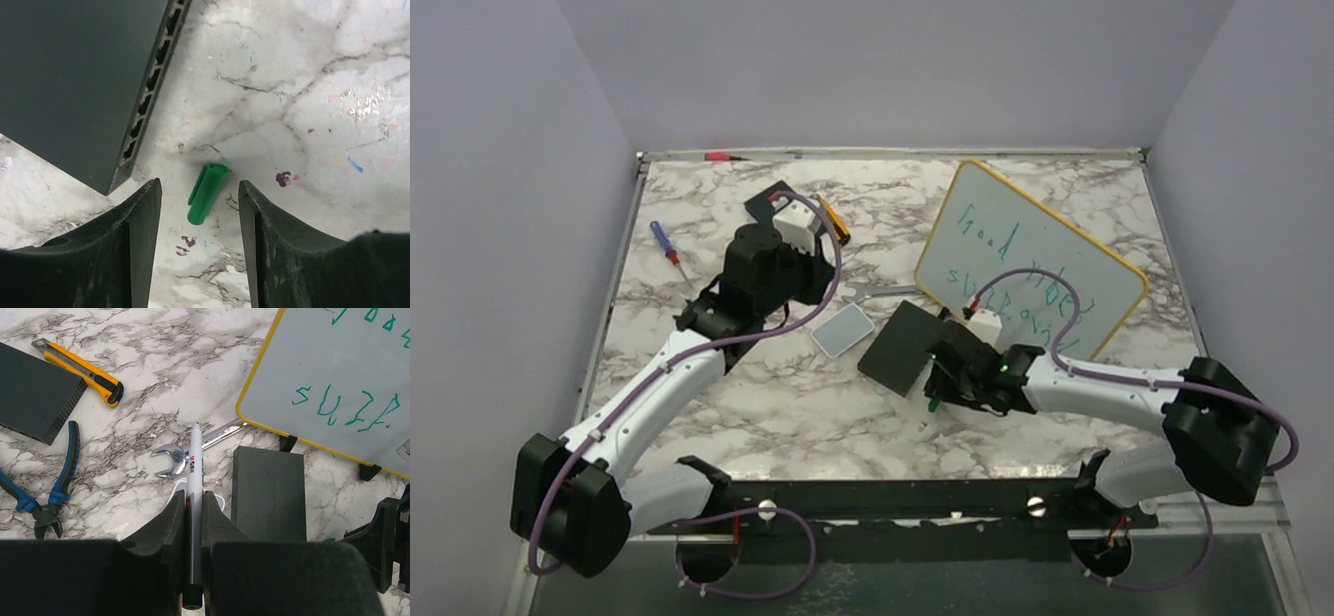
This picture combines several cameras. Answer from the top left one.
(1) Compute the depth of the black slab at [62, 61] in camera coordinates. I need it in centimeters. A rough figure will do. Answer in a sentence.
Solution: The black slab at [62, 61] sits 14 cm from the camera.
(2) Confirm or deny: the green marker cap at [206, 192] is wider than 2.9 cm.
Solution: Nope.
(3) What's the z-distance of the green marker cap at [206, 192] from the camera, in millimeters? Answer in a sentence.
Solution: Relative to the camera, the green marker cap at [206, 192] sits at a depth of 164 mm.
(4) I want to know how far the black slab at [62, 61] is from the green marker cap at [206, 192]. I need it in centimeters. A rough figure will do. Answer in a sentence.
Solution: Measured point to point, the black slab at [62, 61] and the green marker cap at [206, 192] are 10 cm apart.
